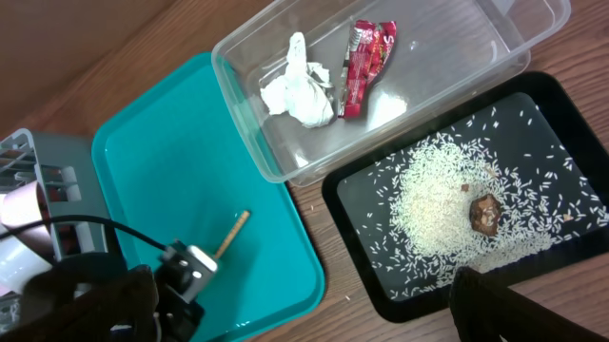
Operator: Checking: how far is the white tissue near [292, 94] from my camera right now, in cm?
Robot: 39.4 cm
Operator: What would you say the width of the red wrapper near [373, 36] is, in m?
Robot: 0.044 m
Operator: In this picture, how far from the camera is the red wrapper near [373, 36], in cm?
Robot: 37.9 cm
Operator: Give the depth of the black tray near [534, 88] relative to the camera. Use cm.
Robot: 33.4 cm
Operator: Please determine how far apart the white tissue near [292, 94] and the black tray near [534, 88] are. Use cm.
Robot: 27.2 cm
